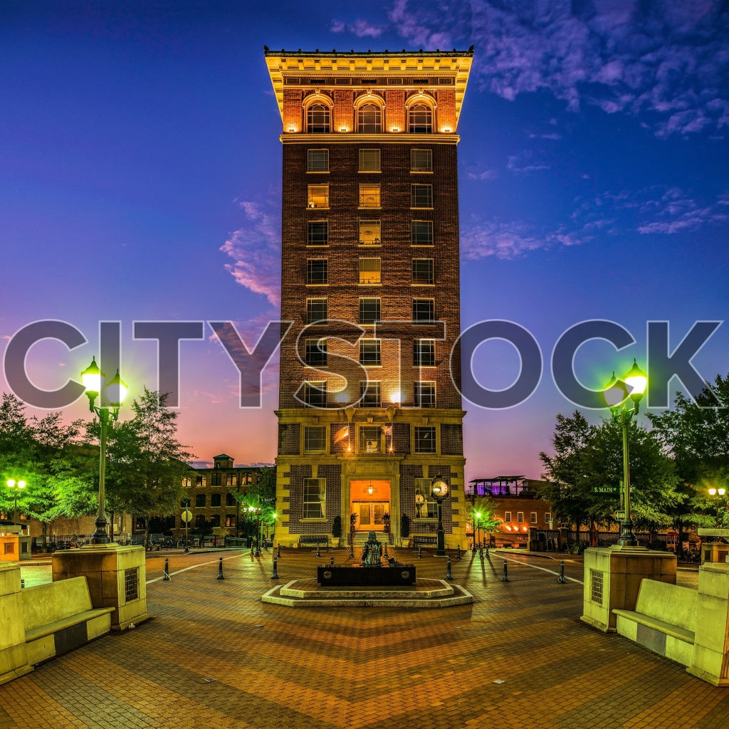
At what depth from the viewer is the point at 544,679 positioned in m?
11.2

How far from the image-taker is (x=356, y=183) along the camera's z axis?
47.1m

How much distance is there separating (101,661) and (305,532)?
103 feet

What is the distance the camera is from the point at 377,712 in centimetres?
963

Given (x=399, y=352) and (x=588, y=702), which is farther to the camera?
(x=399, y=352)

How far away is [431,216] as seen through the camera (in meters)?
46.9

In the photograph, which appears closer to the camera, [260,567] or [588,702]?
[588,702]

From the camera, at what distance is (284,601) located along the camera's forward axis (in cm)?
1945

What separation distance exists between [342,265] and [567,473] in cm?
2164

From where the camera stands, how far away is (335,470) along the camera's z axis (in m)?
43.7

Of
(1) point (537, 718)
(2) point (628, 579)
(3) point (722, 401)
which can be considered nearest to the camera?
(1) point (537, 718)

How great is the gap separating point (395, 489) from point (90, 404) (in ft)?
96.5

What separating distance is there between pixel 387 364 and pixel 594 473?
1535cm

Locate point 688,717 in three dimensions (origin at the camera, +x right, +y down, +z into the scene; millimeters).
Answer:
(4381, 4785, 9125)

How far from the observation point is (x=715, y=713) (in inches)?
363

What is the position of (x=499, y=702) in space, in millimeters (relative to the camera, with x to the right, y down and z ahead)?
(2008, 5028, 10031)

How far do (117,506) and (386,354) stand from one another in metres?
20.2

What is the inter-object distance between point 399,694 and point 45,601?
22.6 ft

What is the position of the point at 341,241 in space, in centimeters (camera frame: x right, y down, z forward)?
(-160, -851, 4669)

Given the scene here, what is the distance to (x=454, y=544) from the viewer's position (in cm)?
4359

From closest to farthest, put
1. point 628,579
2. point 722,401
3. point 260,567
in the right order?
point 628,579
point 260,567
point 722,401

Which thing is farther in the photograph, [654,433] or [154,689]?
[654,433]

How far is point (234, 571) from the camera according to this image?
96.7 feet
